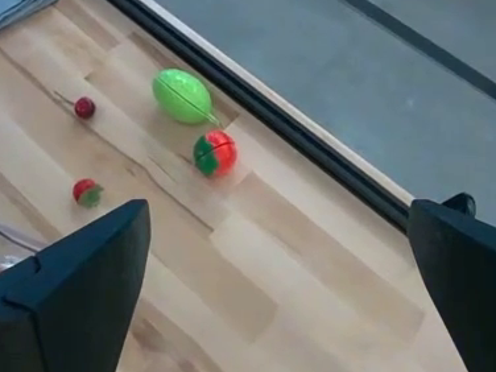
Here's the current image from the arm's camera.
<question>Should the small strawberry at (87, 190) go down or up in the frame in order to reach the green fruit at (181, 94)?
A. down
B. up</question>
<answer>B. up</answer>
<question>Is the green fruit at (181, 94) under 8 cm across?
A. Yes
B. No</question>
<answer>A. Yes</answer>
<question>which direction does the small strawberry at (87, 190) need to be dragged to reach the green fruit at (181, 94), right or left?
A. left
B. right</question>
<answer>B. right</answer>
